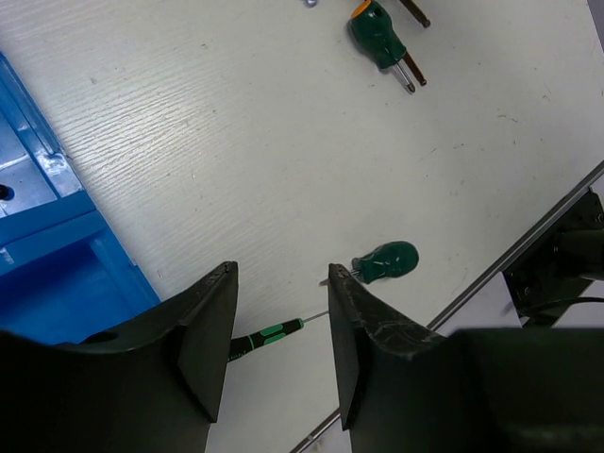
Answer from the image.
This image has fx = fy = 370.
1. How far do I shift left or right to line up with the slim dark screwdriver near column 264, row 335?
Best guess: 2.1 cm to the left.
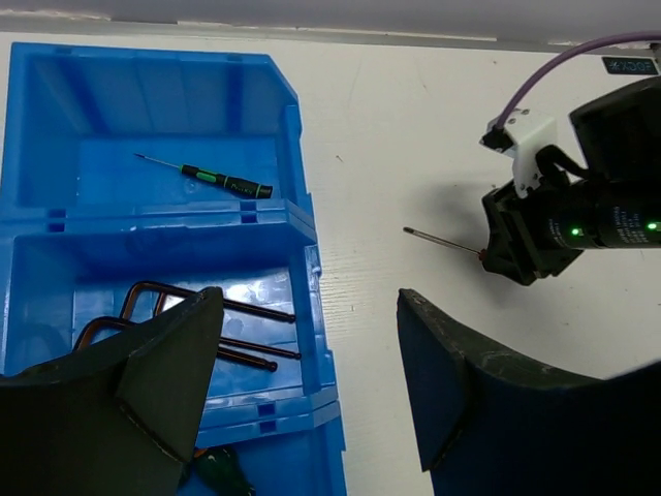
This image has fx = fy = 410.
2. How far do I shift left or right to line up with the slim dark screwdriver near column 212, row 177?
Best guess: 11.3 cm to the left.
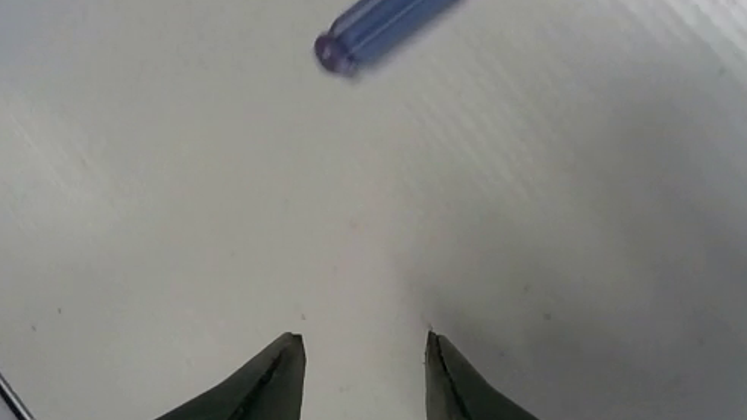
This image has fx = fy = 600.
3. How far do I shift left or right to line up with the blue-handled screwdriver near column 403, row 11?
Best guess: 1.0 cm to the right.
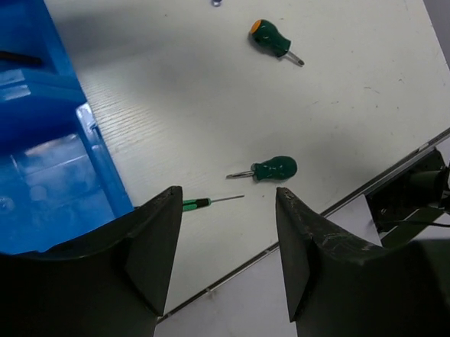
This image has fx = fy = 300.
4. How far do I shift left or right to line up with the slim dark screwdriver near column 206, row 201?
Best guess: 3.7 cm to the left.
